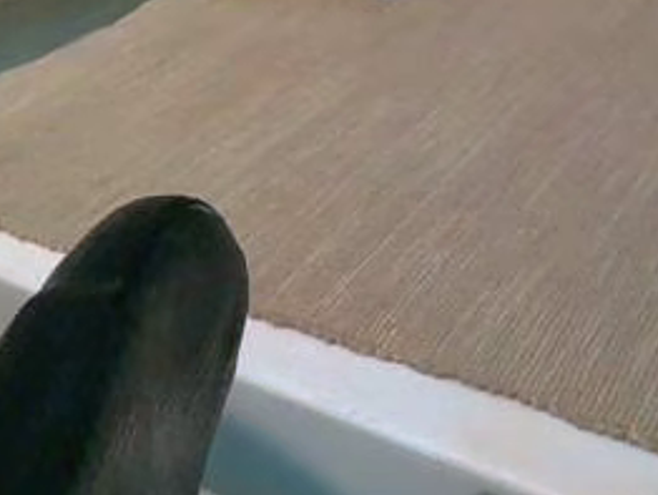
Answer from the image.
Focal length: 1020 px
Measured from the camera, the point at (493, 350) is 0.19 metres away.
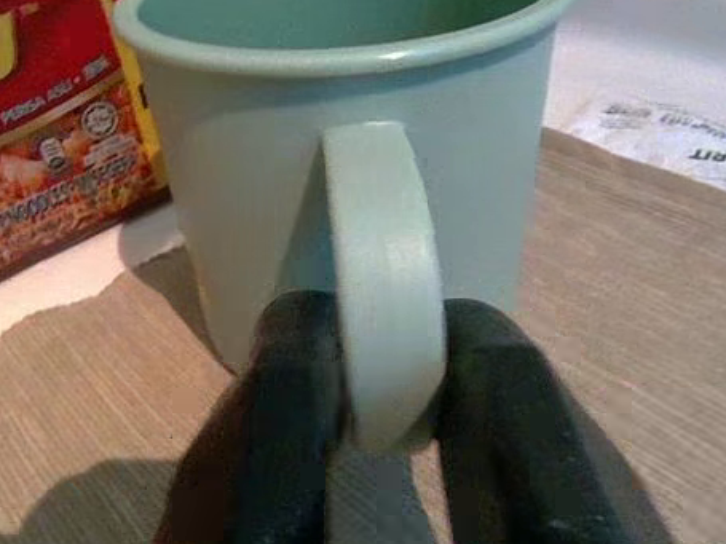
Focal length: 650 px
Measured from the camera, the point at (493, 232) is 0.13 metres away.
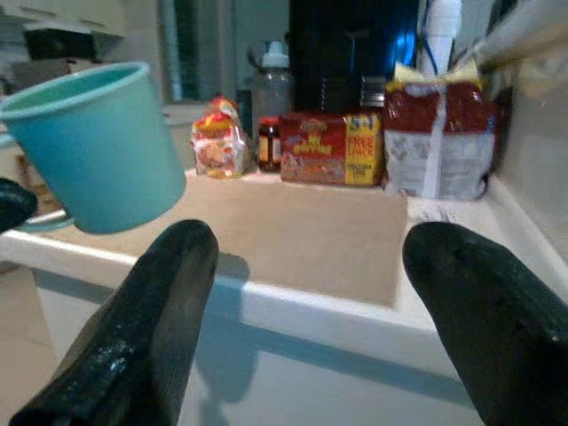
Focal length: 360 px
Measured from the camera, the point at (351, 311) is 0.27 metres away.
